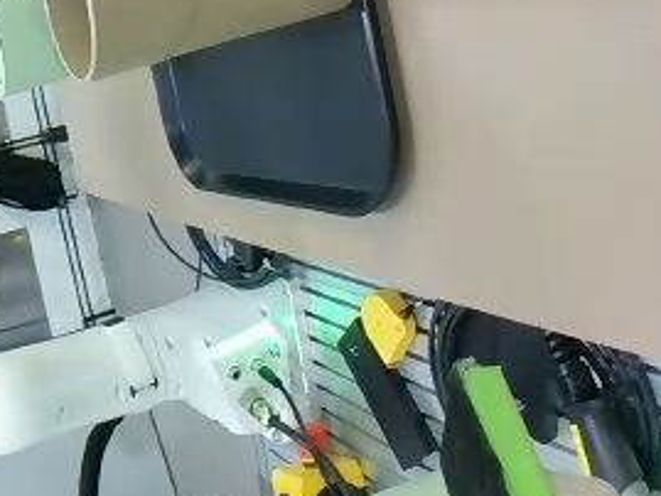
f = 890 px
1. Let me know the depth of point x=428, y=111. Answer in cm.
approx. 46.1 centimeters
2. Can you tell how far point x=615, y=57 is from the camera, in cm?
approx. 34.5 centimeters
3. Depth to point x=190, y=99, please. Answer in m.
approx. 0.726 meters
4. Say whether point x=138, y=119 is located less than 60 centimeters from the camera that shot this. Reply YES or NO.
NO
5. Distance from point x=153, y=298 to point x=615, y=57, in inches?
approx. 145.7 inches
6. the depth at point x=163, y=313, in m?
approx. 1.015 meters
